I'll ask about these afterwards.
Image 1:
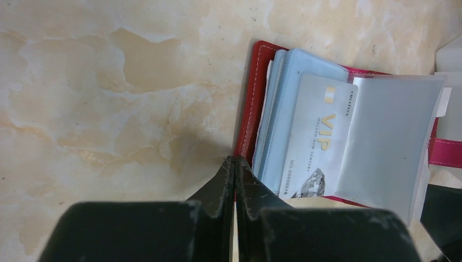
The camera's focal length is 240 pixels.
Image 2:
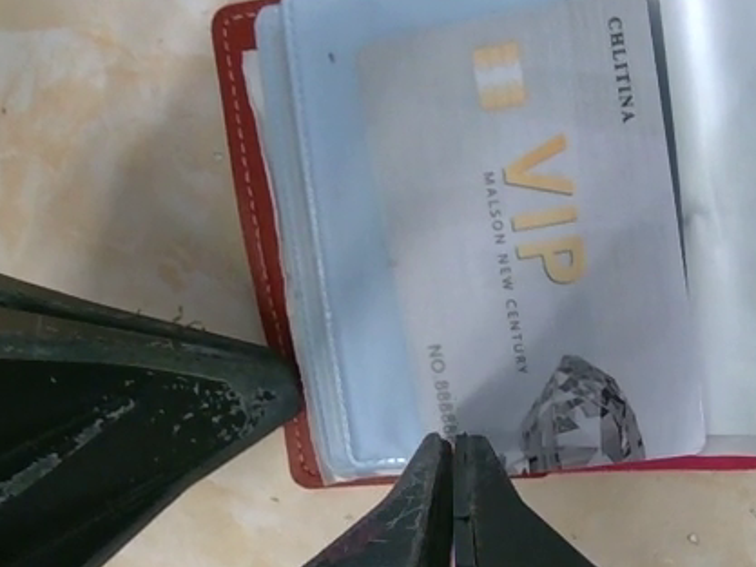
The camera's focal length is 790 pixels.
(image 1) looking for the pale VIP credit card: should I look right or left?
right
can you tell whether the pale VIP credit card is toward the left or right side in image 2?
right
